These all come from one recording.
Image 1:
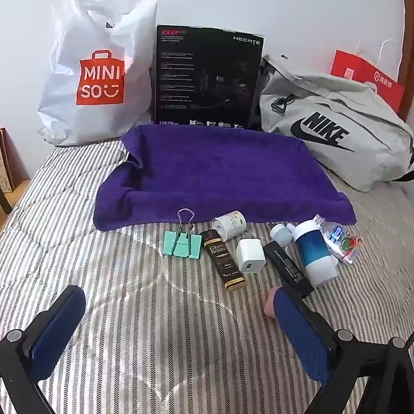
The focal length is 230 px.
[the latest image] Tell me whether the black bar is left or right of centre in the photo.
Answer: right
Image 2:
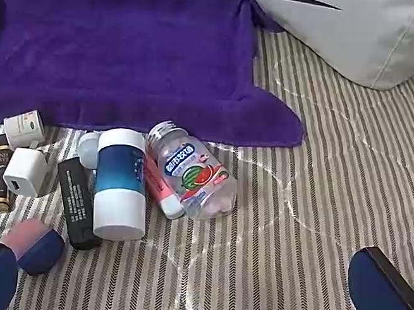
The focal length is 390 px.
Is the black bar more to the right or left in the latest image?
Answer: left
